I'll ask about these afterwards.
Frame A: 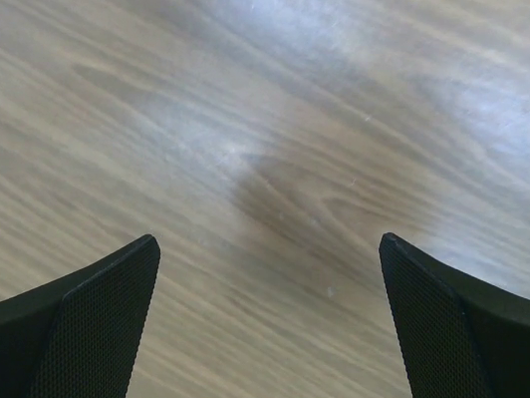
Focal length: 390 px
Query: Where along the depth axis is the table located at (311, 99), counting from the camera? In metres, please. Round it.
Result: 0.18 metres
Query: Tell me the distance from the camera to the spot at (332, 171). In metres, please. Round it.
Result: 0.18 metres
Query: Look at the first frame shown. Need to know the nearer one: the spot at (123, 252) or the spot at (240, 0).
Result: The spot at (123, 252)
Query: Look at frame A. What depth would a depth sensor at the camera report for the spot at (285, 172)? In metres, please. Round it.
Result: 0.19 metres
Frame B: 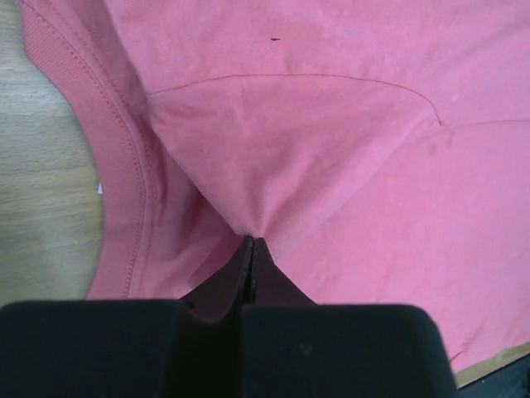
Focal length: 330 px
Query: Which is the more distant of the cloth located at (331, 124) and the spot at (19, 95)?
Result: The cloth located at (331, 124)
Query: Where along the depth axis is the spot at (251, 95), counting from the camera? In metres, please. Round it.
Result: 0.20 metres
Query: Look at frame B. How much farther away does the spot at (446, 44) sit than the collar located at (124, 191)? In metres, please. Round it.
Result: 0.05 metres
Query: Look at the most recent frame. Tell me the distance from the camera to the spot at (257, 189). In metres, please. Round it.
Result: 0.20 metres
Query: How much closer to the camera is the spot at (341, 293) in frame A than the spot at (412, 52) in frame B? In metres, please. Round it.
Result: 0.03 metres
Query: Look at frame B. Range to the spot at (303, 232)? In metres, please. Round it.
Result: 0.22 metres
